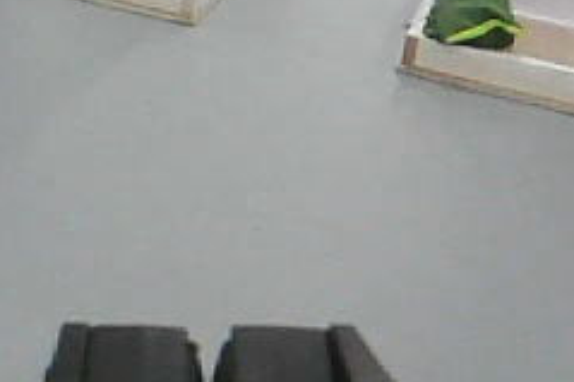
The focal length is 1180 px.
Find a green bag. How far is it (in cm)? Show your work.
Position in the image: (474, 13)
Endpoints: (433, 6), (510, 6)
Apparent span = 510 − 433 = 77 px
Actual span ≈ 18.4 cm
Depth = focal length × actual span / apparent span = 1180 × 18.4 / 77 = 282.0 cm
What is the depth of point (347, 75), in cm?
273.2
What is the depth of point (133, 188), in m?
2.13
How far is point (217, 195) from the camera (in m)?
2.14
